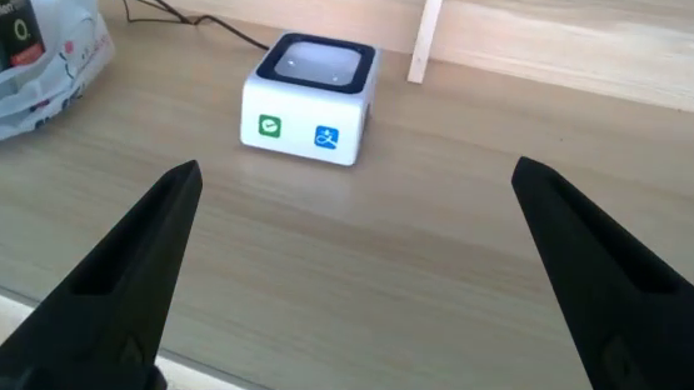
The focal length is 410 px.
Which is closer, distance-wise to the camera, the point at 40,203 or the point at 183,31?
the point at 40,203

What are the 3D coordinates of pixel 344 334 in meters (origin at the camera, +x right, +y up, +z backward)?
(-0.001, -0.073, -0.211)

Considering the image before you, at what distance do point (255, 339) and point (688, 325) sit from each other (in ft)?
0.57

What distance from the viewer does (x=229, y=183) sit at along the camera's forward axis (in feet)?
0.97

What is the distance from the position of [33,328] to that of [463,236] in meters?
0.25

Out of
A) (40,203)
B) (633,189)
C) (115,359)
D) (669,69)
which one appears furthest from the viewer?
(669,69)

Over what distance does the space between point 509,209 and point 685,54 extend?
36.5cm

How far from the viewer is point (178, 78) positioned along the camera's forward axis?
16.55 inches

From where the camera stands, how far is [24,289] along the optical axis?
0.21m

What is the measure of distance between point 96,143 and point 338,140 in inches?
7.58

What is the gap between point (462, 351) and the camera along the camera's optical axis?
0.695ft

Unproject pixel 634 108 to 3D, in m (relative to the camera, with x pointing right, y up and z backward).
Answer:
(0.354, 0.107, -0.508)

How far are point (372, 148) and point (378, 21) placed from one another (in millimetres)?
305

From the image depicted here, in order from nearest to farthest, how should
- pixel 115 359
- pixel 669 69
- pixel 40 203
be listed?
1. pixel 115 359
2. pixel 40 203
3. pixel 669 69

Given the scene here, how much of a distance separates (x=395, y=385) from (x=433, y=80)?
39.6 cm

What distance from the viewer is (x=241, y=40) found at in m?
0.55

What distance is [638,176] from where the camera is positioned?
376 millimetres

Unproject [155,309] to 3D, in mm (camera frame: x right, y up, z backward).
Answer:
(-41, -25, -87)

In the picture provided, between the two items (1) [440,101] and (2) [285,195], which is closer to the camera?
(2) [285,195]

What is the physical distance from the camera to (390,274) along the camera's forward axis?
0.811 ft

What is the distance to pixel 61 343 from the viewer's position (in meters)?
0.06

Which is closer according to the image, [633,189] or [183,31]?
[633,189]

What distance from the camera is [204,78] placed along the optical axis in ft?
1.41
